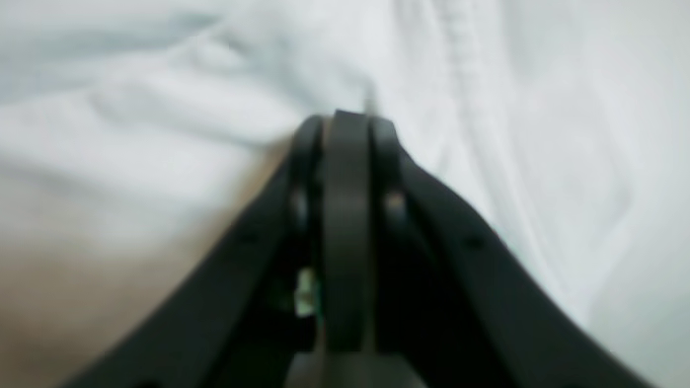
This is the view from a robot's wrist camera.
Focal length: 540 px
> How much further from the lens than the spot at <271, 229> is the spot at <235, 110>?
36 millimetres.
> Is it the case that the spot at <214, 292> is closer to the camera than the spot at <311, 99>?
Yep.
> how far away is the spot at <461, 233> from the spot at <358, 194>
18 millimetres.
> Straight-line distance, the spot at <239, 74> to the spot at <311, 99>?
17 millimetres.
